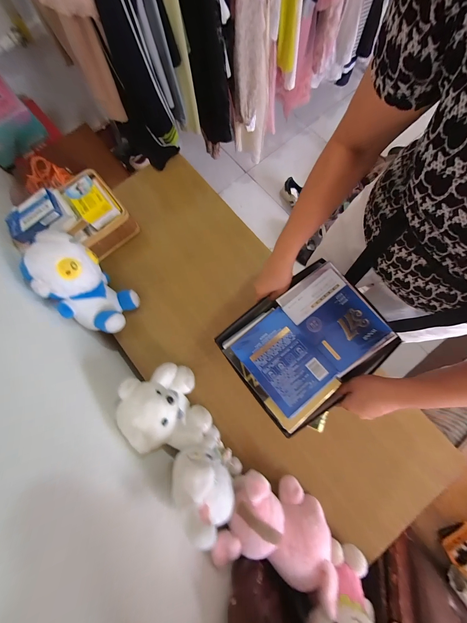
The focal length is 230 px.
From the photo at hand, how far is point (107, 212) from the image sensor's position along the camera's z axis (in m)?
0.615

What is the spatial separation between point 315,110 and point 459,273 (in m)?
1.616

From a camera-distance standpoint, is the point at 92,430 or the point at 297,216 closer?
the point at 297,216

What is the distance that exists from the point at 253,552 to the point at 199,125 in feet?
3.940

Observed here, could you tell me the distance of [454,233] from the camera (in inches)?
8.94

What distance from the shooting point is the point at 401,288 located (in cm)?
40.0

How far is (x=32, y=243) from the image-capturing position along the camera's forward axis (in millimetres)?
510

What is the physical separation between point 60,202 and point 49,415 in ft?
1.679

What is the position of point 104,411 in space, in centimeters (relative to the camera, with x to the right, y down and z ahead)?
(-28.4, 22.0, 51.1)

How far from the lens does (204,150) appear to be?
1205 millimetres

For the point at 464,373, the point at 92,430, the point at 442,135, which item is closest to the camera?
the point at 442,135

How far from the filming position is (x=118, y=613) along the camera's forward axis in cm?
26.1

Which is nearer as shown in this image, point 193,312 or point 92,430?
point 92,430

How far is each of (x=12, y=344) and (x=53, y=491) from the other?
0.322 metres

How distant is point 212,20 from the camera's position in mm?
633

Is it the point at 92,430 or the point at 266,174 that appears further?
the point at 266,174

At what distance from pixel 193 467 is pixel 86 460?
0.215 m

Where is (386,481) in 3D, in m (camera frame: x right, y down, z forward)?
(0.379, 0.422, 0.578)

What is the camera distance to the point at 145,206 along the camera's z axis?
2.433 feet

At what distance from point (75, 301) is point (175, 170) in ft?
1.694

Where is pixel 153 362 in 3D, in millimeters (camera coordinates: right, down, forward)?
(-213, 135, 623)

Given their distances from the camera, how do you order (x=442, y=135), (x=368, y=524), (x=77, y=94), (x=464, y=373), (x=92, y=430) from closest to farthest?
(x=442, y=135), (x=464, y=373), (x=92, y=430), (x=368, y=524), (x=77, y=94)

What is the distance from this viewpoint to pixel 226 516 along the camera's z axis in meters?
0.408
